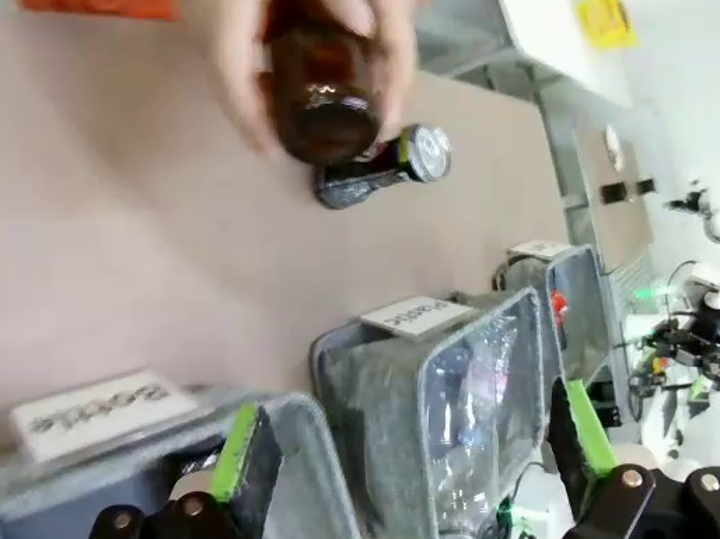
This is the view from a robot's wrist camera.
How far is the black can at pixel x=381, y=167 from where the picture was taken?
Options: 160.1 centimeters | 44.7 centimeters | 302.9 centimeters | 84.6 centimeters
44.7 centimeters
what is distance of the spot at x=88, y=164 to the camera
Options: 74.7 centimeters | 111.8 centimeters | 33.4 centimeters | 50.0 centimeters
33.4 centimeters
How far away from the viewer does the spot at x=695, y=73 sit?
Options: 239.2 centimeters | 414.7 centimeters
239.2 centimeters
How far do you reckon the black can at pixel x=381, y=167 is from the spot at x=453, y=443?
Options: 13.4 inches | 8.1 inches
13.4 inches
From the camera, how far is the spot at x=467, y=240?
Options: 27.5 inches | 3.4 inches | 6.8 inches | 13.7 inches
27.5 inches
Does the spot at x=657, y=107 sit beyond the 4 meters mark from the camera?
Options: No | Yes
No
